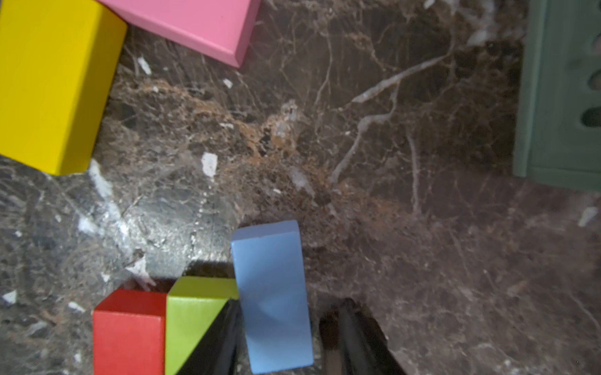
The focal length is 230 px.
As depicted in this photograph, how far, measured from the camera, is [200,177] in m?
0.100

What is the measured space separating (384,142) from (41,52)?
13.4cm

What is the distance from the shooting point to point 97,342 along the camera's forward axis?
9.3cm

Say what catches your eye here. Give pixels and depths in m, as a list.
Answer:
- light blue block (271, 296): 0.095 m

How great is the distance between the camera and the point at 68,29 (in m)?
0.072

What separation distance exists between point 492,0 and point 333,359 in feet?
0.529

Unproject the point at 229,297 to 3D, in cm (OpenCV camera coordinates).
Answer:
(-3.0, 4.3, 9.6)

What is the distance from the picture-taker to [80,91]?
0.253 ft

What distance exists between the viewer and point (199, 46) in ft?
0.271

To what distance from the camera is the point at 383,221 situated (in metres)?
0.113

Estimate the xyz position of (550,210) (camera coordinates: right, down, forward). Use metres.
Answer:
(0.125, 0.010, 0.122)

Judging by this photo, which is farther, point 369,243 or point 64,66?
point 369,243

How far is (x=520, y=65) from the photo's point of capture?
10.7 cm

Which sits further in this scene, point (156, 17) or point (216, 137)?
point (216, 137)

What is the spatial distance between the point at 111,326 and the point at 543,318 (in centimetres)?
21.5

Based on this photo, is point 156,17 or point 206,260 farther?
point 206,260

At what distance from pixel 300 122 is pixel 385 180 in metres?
0.047

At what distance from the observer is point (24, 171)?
9.2cm
